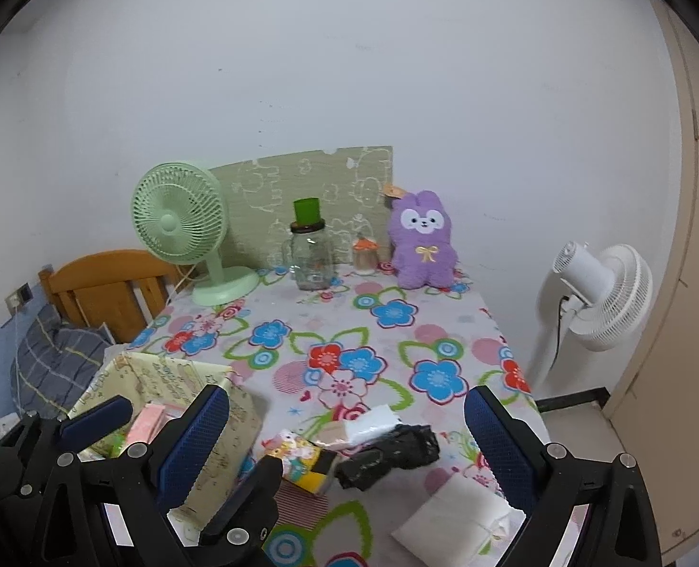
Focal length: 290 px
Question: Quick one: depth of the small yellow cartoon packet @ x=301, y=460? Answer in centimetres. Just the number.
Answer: 25.1

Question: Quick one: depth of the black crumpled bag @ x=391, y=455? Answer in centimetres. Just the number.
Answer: 23.9

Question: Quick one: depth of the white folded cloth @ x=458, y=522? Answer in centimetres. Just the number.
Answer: 17.4

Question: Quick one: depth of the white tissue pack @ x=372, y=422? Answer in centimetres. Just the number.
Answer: 29.5

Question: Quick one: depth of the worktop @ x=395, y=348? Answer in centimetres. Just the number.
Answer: 43.5

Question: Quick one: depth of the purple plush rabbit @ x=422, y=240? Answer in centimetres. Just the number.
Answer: 58.0

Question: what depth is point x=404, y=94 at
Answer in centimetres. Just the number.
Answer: 55.5

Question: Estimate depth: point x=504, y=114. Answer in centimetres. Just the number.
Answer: 54.5

